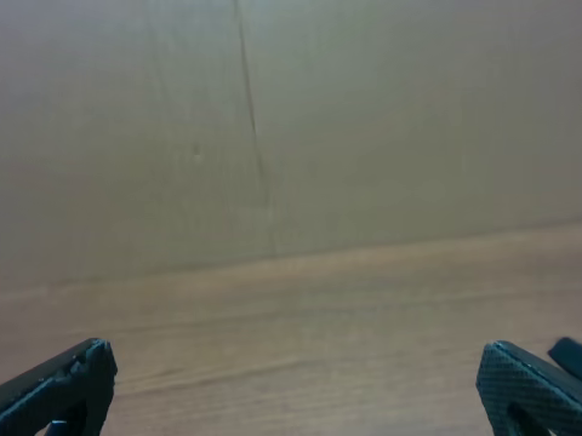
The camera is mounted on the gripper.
camera to the surface at (x=424, y=391) distance pls
A: 5 inches B: 9 inches C: 3 inches D: 15 inches
Answer: D
camera to the surface at (x=281, y=314) distance pls
A: 21 inches B: 10 inches C: 14 inches
Answer: A
camera to the surface at (x=386, y=259) distance pls
A: 141 inches B: 44 inches C: 79 inches D: 24 inches
Answer: D
camera to the surface at (x=180, y=264) distance pls
A: 28 inches B: 16 inches
Answer: A
